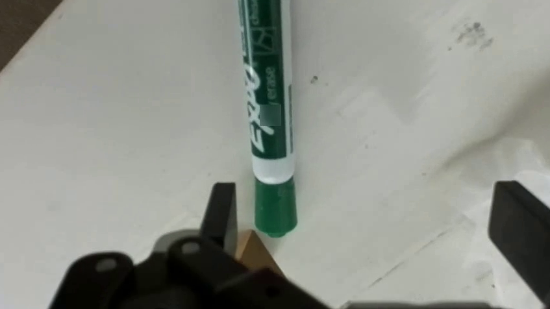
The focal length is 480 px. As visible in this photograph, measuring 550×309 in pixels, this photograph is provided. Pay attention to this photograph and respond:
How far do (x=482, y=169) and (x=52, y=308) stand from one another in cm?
17.4

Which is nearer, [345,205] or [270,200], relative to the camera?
[270,200]

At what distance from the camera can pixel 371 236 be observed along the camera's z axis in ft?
0.737

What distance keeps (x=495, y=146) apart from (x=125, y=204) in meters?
0.161

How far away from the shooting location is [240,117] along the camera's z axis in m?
0.191

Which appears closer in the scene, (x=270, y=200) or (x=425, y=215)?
(x=270, y=200)

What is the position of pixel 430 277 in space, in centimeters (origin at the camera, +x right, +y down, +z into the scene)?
(7.7, 6.1, 23.9)

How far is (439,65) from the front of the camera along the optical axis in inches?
7.34

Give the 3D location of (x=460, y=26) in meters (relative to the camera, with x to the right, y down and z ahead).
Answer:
(0.071, -0.049, 0.180)

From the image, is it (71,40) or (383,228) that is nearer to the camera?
(71,40)

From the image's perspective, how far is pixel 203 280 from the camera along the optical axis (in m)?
0.104

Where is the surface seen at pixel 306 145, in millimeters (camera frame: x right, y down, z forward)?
(13, -4, 199)

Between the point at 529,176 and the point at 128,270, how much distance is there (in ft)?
0.540

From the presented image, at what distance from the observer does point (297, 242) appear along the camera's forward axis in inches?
8.79

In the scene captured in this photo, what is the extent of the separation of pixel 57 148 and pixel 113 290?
0.365 feet

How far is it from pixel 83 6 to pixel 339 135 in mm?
109

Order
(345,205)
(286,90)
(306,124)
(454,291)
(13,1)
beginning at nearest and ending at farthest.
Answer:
(286,90) → (306,124) → (345,205) → (454,291) → (13,1)

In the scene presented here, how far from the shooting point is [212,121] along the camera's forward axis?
0.627 feet

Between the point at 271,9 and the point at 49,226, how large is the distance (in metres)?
0.137

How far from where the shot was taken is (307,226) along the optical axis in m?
0.219

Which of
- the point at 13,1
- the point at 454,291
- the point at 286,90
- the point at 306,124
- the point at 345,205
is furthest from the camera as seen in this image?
the point at 13,1

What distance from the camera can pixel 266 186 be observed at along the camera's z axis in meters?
0.191

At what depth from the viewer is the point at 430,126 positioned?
19.9cm
